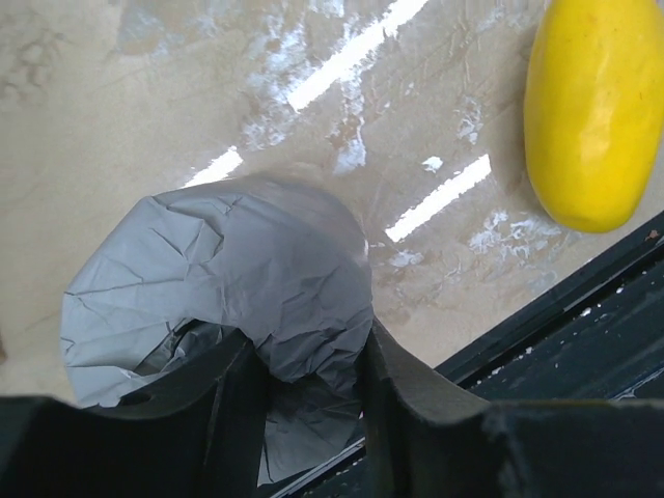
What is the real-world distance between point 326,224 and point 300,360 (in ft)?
0.15

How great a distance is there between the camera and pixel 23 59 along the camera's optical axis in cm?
22.5

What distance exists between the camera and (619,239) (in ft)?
0.79

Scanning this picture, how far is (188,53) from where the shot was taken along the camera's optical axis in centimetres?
22.2

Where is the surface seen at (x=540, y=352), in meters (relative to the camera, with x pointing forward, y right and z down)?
(0.258, 0.129, 0.064)

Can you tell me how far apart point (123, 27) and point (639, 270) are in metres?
0.33

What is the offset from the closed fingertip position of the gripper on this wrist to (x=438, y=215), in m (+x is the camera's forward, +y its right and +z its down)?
(0.092, 0.067, -0.046)

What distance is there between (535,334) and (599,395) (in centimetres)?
5.9

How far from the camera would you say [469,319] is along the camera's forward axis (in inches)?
10.10

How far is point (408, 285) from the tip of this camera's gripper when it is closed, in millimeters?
116

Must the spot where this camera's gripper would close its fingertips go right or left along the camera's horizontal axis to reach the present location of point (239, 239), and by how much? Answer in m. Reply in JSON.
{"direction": "left", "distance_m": 0.020}

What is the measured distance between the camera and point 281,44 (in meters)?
0.22

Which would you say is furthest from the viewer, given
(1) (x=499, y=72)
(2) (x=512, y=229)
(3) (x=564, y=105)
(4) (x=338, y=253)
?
(2) (x=512, y=229)

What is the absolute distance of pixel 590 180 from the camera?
0.18m

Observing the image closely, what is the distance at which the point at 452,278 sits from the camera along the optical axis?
0.820 feet

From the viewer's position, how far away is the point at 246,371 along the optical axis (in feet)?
0.30

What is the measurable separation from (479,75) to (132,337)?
212 mm

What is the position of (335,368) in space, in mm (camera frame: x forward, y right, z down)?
(114, -1, 33)

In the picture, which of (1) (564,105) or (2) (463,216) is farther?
(2) (463,216)

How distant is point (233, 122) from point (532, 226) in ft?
0.61

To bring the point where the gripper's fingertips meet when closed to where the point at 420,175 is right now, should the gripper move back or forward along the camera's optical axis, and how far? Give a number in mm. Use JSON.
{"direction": "forward", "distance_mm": 87}

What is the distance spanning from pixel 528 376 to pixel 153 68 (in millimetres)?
294

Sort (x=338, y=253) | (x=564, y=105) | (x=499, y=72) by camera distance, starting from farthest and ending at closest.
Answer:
(x=499, y=72) → (x=564, y=105) → (x=338, y=253)

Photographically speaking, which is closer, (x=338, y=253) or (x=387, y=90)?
(x=338, y=253)

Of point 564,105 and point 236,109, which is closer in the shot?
point 564,105

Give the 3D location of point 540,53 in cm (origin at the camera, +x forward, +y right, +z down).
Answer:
(18.6, 9.4, -9.3)

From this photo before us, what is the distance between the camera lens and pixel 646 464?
0.03 meters
